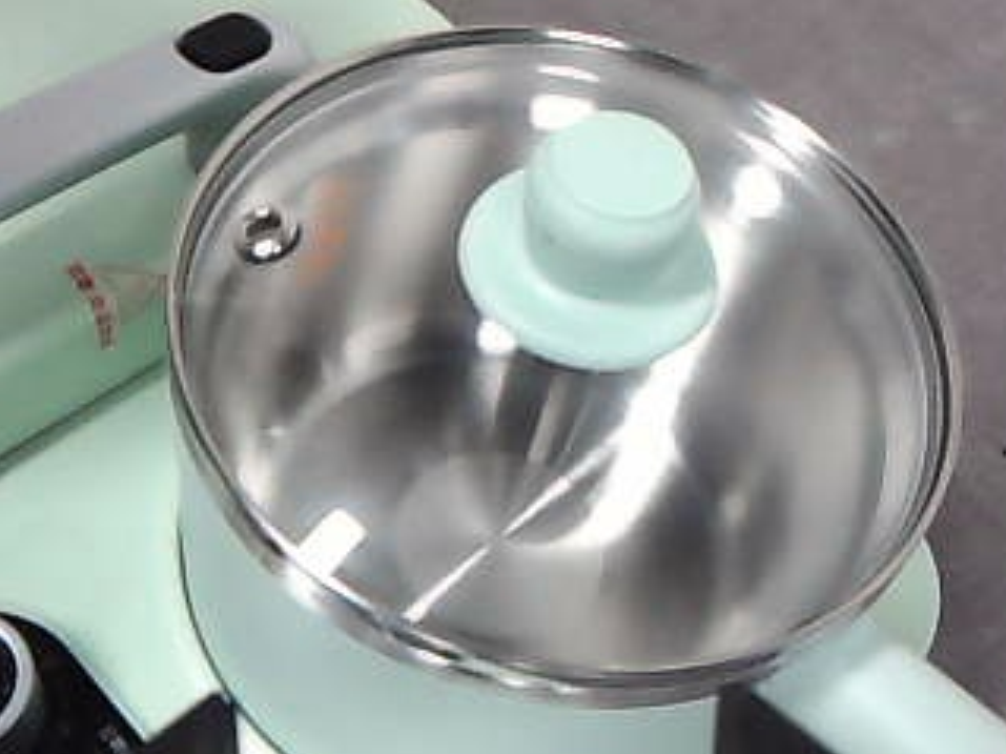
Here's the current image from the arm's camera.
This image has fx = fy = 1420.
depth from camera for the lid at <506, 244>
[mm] Roughly 257 mm from the viewpoint.
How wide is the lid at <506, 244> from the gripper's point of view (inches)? I'd say 6.0 in.
